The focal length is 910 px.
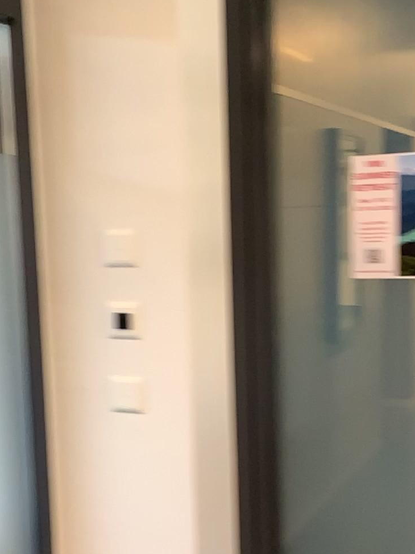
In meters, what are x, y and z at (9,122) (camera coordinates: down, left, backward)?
(-0.38, 0.49, -2.24)

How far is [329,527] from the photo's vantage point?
440 cm

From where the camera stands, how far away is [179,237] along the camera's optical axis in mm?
2162

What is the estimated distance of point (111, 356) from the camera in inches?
86.4

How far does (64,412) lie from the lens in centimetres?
227

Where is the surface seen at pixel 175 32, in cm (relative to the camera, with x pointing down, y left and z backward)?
(-56, 7, -214)

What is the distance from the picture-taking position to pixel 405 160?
219 centimetres

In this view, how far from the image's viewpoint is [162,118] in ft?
6.94

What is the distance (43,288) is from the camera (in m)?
2.26

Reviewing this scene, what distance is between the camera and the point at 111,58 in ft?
6.99

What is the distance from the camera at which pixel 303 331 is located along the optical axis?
469 cm

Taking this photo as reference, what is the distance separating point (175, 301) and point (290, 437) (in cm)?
255

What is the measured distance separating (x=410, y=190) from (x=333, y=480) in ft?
10.1

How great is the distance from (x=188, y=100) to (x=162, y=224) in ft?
1.06

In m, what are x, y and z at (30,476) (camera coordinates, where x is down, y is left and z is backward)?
(0.52, 0.46, -2.32)
